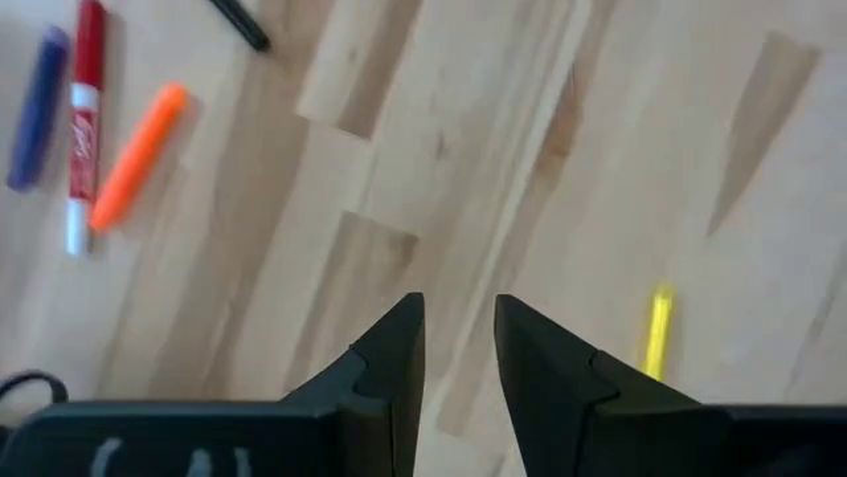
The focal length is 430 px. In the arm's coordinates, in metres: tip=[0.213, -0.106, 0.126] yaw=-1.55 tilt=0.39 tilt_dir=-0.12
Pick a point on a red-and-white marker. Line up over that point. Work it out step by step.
Red-and-white marker: pixel (86, 122)
Going straight down, the gripper lands at: (433, 285)
Offset right in the picture ≈ -0.185 m
Offset up in the picture ≈ 0.088 m
Picture right, in the arm's axes = (cos(yaw), sin(yaw)) = (cos(-1.55), sin(-1.55)) = (0.021, -1.000)
Picture up, in the arm's axes = (-sin(yaw), cos(yaw)) = (1.000, 0.021)
Move = offset right × picture right + offset up × picture up = -0.185 × (0.021, -1.000) + 0.088 × (1.000, 0.021) = (0.084, 0.187) m
Target = tip + move = (0.213, -0.106) + (0.084, 0.187) = (0.297, 0.081) m
Length of the move = √(0.084² + 0.187²) = 0.205 m
Lined up before moving (within 0.02 m)? 0.205 ≥ 0.02, so no
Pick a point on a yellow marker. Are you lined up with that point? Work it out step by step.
Yellow marker: pixel (658, 333)
Going straight down, the gripper lands at: (433, 285)
Offset right in the picture ≈ 0.123 m
Offset up in the picture ≈ -0.027 m
Picture right, in the arm's axes = (cos(yaw), sin(yaw)) = (cos(-1.55), sin(-1.55)) = (0.021, -1.000)
Picture up, in the arm's axes = (-sin(yaw), cos(yaw)) = (1.000, 0.021)
Move = offset right × picture right + offset up × picture up = 0.123 × (0.021, -1.000) + (-0.027) × (1.000, 0.021) = (-0.024, -0.124) m
Target = tip + move = (0.213, -0.106) + (-0.024, -0.124) = (0.189, -0.230) m
Length of the move = √((-0.024)² + (-0.124)²) = 0.126 m
Lined up (within 0.02 m)? 0.126 ≥ 0.02, so no
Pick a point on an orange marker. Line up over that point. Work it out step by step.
Orange marker: pixel (139, 154)
Going straight down, the gripper lands at: (433, 285)
Offset right in the picture ≈ -0.159 m
Offset up in the picture ≈ 0.072 m
Picture right, in the arm's axes = (cos(yaw), sin(yaw)) = (cos(-1.55), sin(-1.55)) = (0.021, -1.000)
Picture up, in the arm's axes = (-sin(yaw), cos(yaw)) = (1.000, 0.021)
Move = offset right × picture right + offset up × picture up = -0.159 × (0.021, -1.000) + 0.072 × (1.000, 0.021) = (0.069, 0.161) m
Target = tip + move = (0.213, -0.106) + (0.069, 0.161) = (0.282, 0.055) m
Length of the move = √(0.069² + 0.161²) = 0.175 m
Lined up before moving (within 0.02 m)? 0.175 ≥ 0.02, so no
